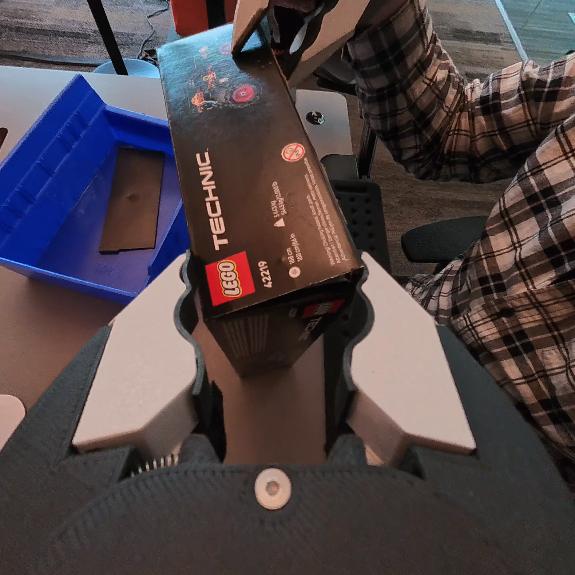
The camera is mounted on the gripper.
Give me the range from the camera to the long black box at x=251, y=181. I need it in centimeters. Just the number. 14.1
camera to the blue bin at x=39, y=200 distance pls
I need it in centimeters. Just the number. 36.9
the depth at the plaid sleeve at x=436, y=106 (centimeters)? Just the number. 36.3
Distance of the surface at x=389, y=42 from the lens (centimeters)? Just the number. 29.7
